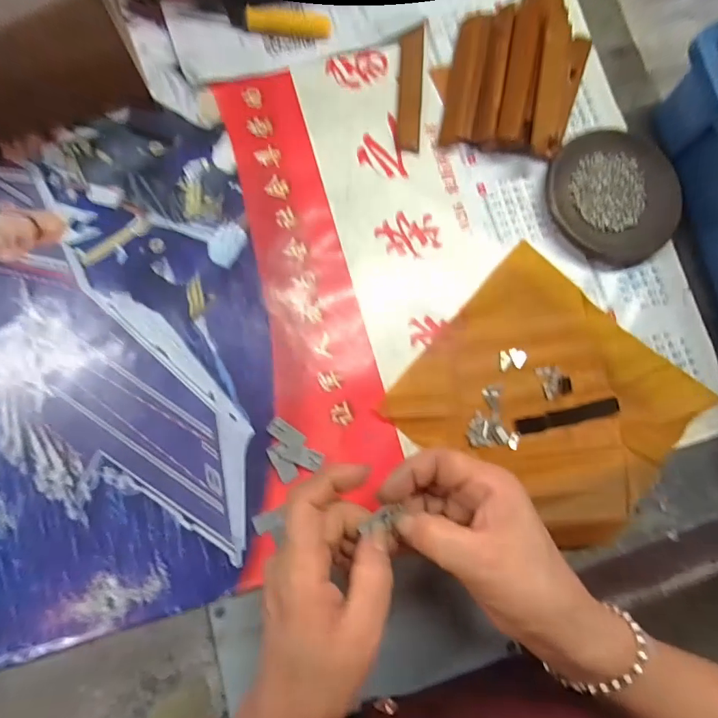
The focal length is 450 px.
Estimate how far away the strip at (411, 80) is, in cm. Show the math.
Opposite edges: (411, 29), (407, 151)
True size ~ 10.6 cm
Size in the image = sqrt((411 - 407)**2 + (151 - 29)**2) = 122 px
Distance from the camera = focal length * true size / size in the image = 450 * 10.6 / 122 = 39.1 cm
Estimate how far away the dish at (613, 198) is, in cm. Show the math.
Opposite edges: (612, 128), (612, 268)
True size ~ 11.8 cm
Size in the image = 268 - 128 = 140 px
Distance from the camera = focal length * true size / size in the image = 450 * 11.8 / 140 = 37.9 cm
